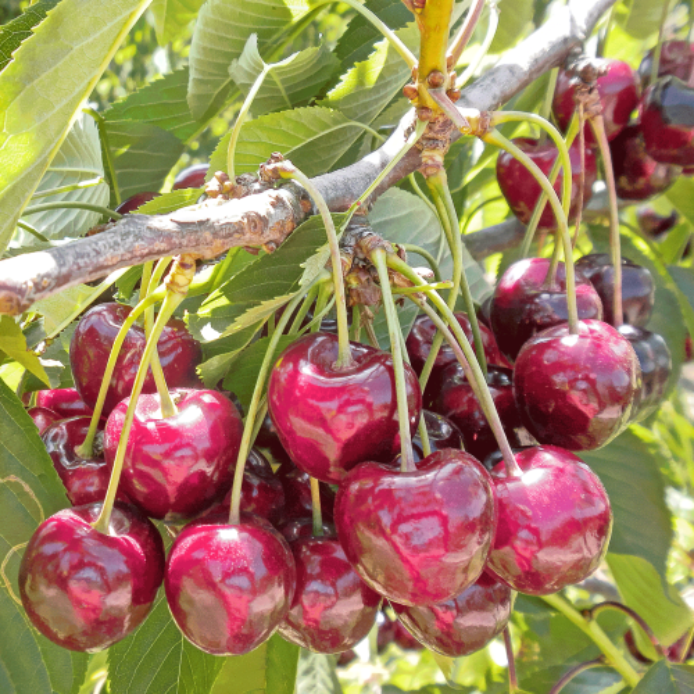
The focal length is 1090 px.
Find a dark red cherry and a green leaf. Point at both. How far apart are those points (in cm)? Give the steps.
Dark red cherry: pixel (417, 526), depth ≈ 17.2 cm
Green leaf: pixel (292, 140), depth ≈ 24.1 cm
Difference across the image ≈ 7.8 cm
Depth difference = 24.1 - 17.2 = 6.9 cm
Straight-line distance = sqrt(difference across the image^2 + depth difference^2) = sqrt(7.8^2 + 6.9^2) = 10.4 cm
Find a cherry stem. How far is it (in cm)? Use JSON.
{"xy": [132, 404], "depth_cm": 18.5}
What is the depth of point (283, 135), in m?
0.238
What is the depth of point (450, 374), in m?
0.227
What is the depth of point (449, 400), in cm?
22.3
